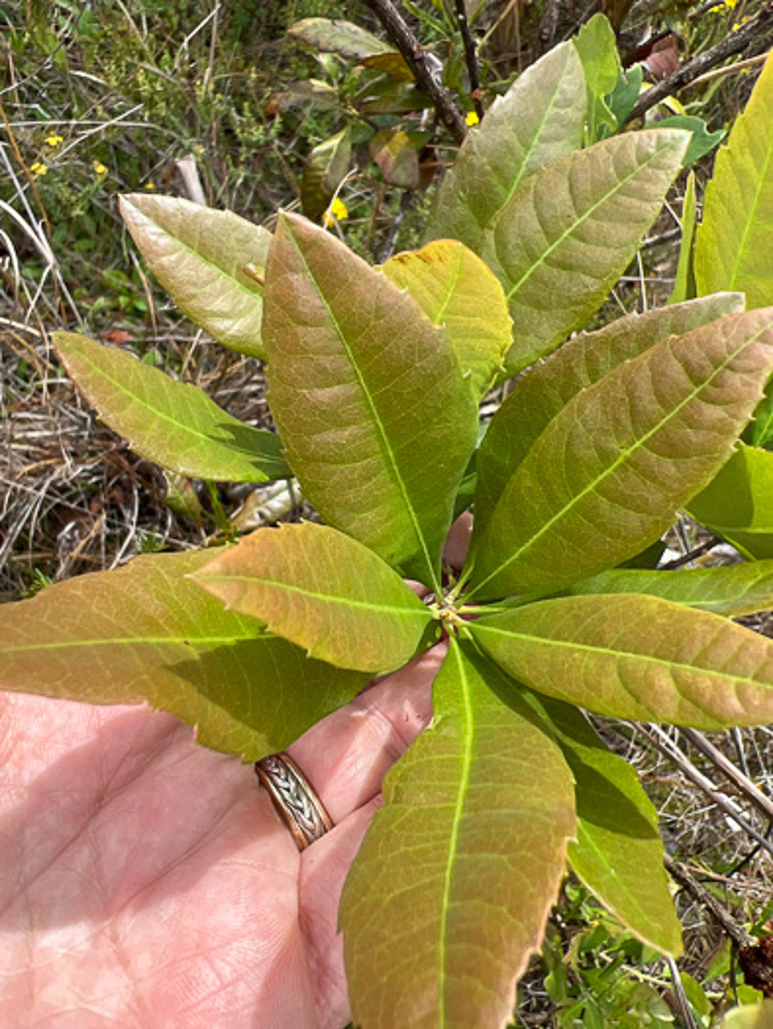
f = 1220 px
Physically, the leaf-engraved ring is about 2 cm in length.
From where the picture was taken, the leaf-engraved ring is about 28 cm away.
